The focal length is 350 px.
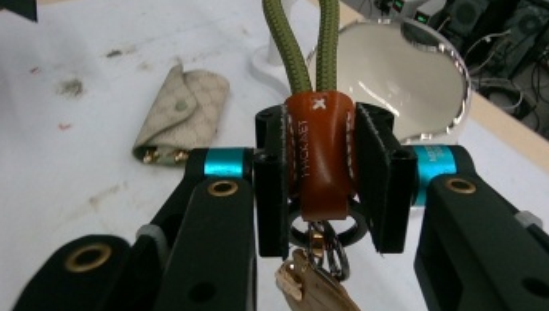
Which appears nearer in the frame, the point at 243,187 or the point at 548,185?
the point at 243,187

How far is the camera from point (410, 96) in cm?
29.9

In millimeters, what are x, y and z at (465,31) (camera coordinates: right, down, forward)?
(779, -509, 1364)

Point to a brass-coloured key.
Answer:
[318, 300]

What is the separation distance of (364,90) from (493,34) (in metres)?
1.472

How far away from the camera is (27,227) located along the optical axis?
266 millimetres

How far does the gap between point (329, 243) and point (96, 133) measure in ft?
0.932

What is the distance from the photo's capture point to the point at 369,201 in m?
0.093

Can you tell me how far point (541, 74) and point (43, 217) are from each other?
6.544ft

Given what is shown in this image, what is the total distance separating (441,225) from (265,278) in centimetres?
20.2

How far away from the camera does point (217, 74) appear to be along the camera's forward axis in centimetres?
35.6

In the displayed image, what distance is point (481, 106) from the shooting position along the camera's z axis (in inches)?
16.34

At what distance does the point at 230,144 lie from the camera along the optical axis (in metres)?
0.329

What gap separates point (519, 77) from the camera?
153.4cm

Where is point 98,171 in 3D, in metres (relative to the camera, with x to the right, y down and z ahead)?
(-0.149, 0.013, 0.301)

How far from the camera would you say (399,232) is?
8.6 centimetres

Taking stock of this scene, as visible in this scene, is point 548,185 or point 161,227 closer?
point 161,227

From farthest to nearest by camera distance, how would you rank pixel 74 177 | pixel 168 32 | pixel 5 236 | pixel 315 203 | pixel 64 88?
pixel 168 32
pixel 64 88
pixel 74 177
pixel 5 236
pixel 315 203

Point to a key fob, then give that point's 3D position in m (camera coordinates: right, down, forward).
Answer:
[318, 157], at (0.013, 0.000, 0.104)
